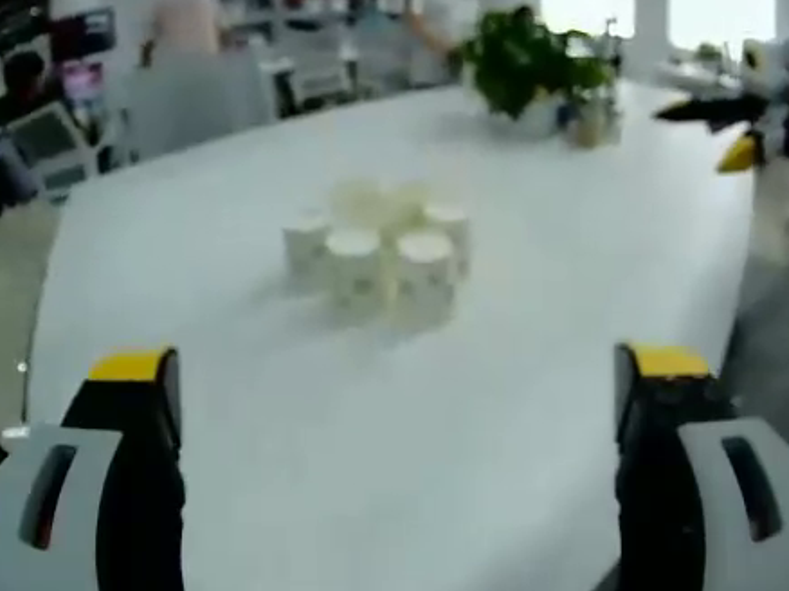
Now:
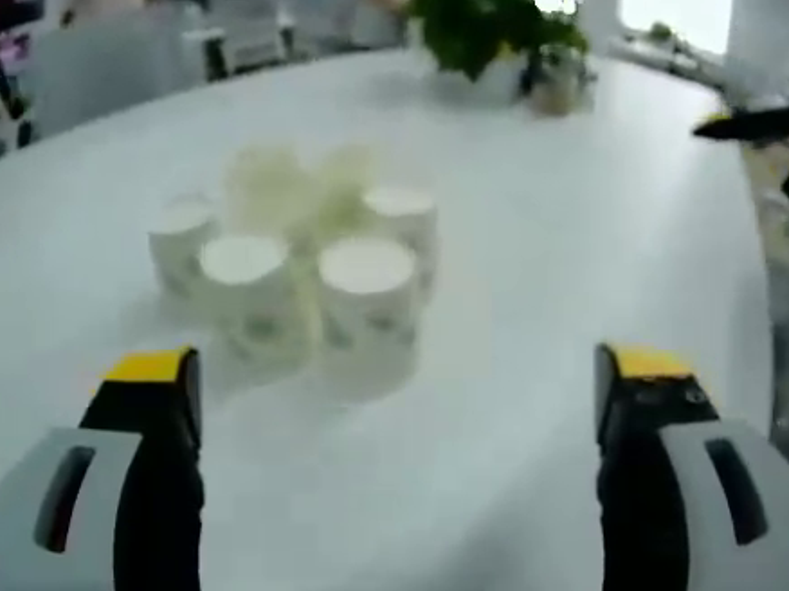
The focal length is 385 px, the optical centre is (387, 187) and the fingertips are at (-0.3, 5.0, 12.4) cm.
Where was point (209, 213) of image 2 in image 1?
[326, 220]
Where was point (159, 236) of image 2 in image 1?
[292, 233]
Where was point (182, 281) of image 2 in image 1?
[307, 263]
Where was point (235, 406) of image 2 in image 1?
[323, 356]
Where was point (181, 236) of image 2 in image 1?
[308, 234]
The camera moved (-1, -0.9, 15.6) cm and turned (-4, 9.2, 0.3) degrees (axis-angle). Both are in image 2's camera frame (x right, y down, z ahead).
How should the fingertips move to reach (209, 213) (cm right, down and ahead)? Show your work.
In image 1: (326, 220)
Lens distortion: too large to triangulate
Depth ≈ 24.4 cm
Right of the camera ≈ -12.2 cm
Down from the camera ≈ 1.8 cm
Offset = (right, down, depth) − fingertips = (-12.2, 1.8, 24.4) − (-0.3, 5.0, 12.4) = (-11.9, -3.2, 12.0) cm
Would closing now pinch that exact spot? no
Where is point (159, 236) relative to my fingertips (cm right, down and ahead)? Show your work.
In image 1: (292, 233)
Lens distortion: too large to triangulate
Depth ≈ 22.2 cm
Right of the camera ≈ -15.2 cm
Down from the camera ≈ 3.3 cm
Offset = (right, down, depth) − fingertips = (-15.2, 3.3, 22.2) − (-0.3, 5.0, 12.4) = (-14.9, -1.7, 9.8) cm
Would closing now pinch that exact spot? no
